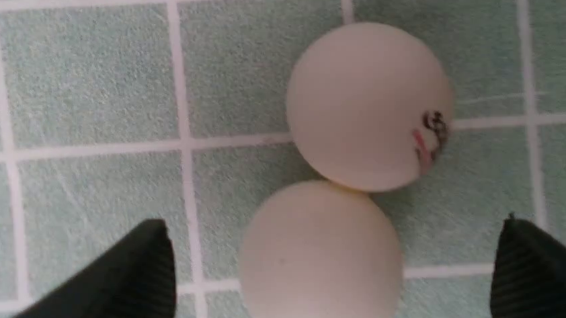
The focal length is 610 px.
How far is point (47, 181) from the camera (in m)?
0.165
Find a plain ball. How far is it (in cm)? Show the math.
Location: (320, 255)
Edge pixels: (238, 263), (402, 263)
Span in pixels = 402 - 238 = 164 px
Real span: about 3.9 cm
Distance = focal length * real span / span in pixels = 610 * 3.9 / 164 = 14.5 cm
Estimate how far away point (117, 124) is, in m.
0.165
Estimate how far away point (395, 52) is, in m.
0.135
